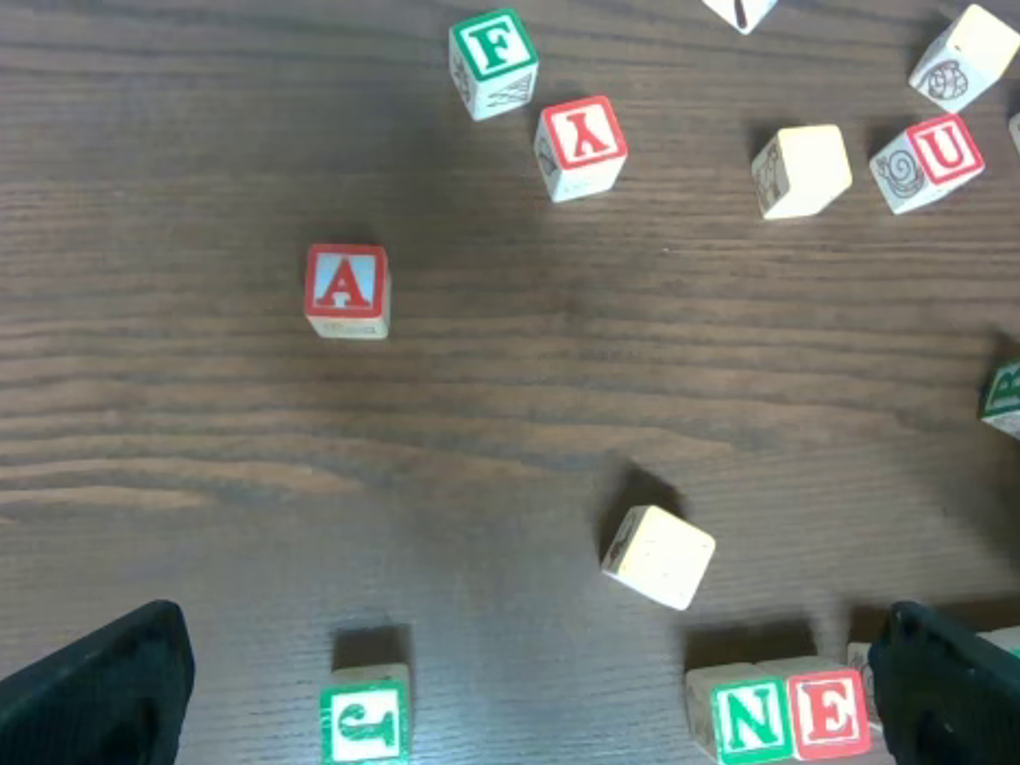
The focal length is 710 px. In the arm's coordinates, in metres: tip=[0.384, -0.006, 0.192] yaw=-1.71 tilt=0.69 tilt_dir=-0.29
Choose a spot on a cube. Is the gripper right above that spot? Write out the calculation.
Cube: at (964, 64)
Spot straight below the gripper: (460, 582)
Offset right in the image ≈ 0.230 m
Offset up in the image ≈ 0.241 m
Image right, in the arm's axes = (cos(yaw), sin(yaw)) = (cos(-1.71), sin(-1.71)) = (-0.139, -0.990)
Image up, in the arm's axes = (-sin(yaw), cos(yaw)) = (0.990, -0.139)
Move = offset right × image right + offset up × image up = 0.230 × (-0.139, -0.990) + 0.241 × (0.990, -0.139) = (0.207, -0.261) m
Goal = tip + move = (0.384, -0.006) + (0.207, -0.261) = (0.591, -0.267) m
Length of the move = √(0.207² + (-0.261)²) = 0.333 m
Lined up (within 0.02 m)? 0.333 ≥ 0.02, so no
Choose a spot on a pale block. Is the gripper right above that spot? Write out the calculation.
Pale block: at (805, 177)
Spot straight below the gripper: (460, 582)
Offset right in the image ≈ 0.143 m
Offset up in the image ≈ 0.174 m
Image right, in the arm's axes = (cos(yaw), sin(yaw)) = (cos(-1.71), sin(-1.71)) = (-0.139, -0.990)
Image up, in the arm's axes = (-sin(yaw), cos(yaw)) = (0.990, -0.139)
Move = offset right × image right + offset up × image up = 0.143 × (-0.139, -0.990) + 0.174 × (0.990, -0.139) = (0.152, -0.166) m
Goal = tip + move = (0.384, -0.006) + (0.152, -0.166) = (0.536, -0.172) m
Length of the move = √(0.152² + (-0.166)²) = 0.225 m
Lined up (within 0.02 m)? 0.225 ≥ 0.02, so no
